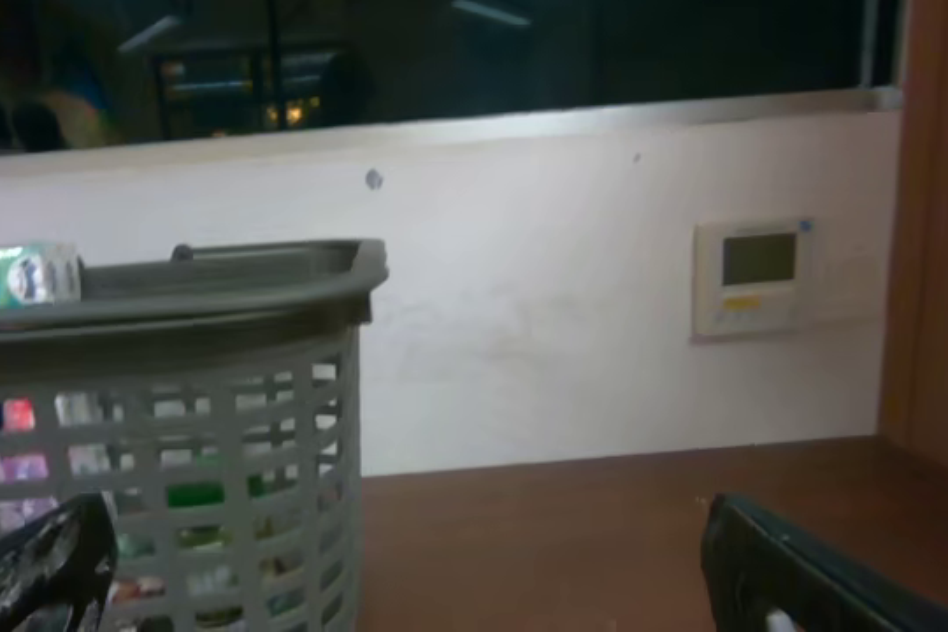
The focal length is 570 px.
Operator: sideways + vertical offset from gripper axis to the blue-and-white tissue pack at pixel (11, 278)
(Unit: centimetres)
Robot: Aligning the claw with the blue-and-white tissue pack at pixel (11, 278) in the end effector's frame takes 30.1 centimetres to the left and 7.9 centimetres down.
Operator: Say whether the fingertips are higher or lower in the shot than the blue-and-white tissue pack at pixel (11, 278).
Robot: In the shot, the fingertips appear lower than the blue-and-white tissue pack at pixel (11, 278).
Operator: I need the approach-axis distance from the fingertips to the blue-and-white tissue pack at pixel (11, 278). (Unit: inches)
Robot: The blue-and-white tissue pack at pixel (11, 278) is 12.6 inches ahead.
